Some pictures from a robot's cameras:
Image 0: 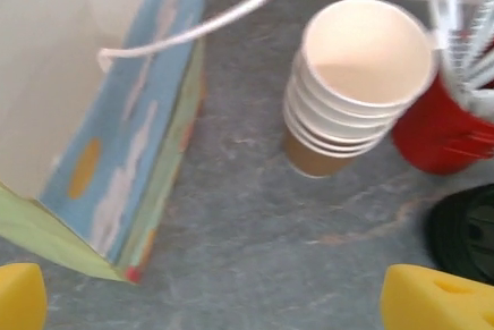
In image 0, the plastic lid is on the right.
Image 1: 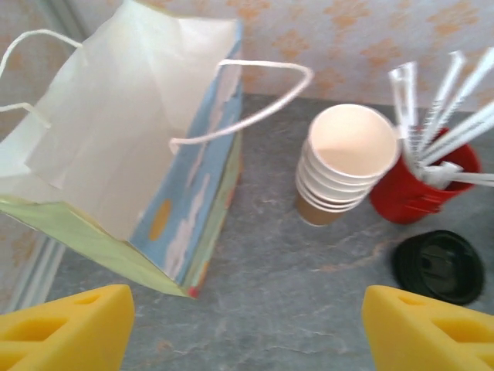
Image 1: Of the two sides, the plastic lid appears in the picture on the right.
